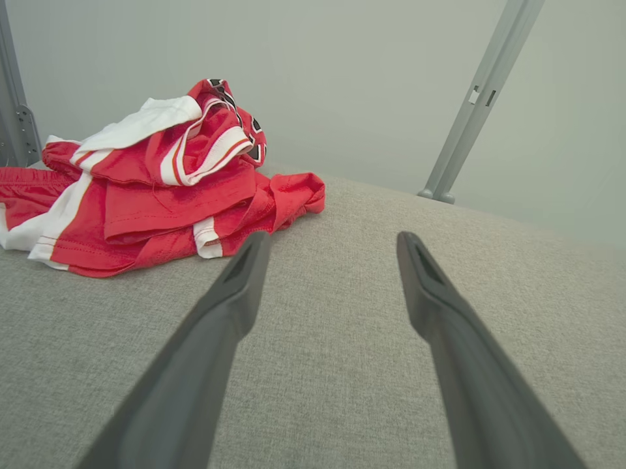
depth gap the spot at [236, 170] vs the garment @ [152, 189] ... 49 millimeters
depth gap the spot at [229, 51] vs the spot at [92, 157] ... 320 millimeters
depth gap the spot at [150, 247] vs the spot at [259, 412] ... 54 millimeters
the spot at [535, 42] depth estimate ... 532 millimeters
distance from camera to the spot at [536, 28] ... 519 millimeters
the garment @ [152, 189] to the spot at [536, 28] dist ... 667 millimeters
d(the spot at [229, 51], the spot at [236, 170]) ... 392 millimeters
